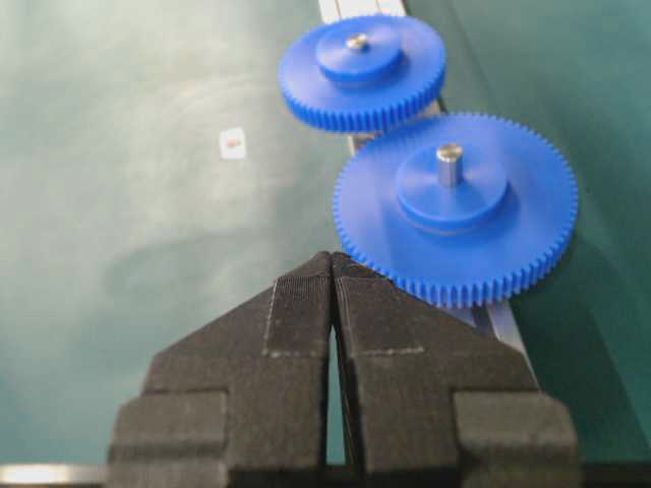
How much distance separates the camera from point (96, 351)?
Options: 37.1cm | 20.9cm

37.1cm

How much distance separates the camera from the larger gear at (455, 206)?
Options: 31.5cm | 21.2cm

31.5cm

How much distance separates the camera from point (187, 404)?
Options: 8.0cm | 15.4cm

8.0cm

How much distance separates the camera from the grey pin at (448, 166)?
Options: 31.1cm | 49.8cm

31.1cm

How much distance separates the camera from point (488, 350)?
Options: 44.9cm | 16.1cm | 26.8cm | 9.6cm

9.6cm

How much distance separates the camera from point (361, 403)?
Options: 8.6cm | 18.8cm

8.6cm

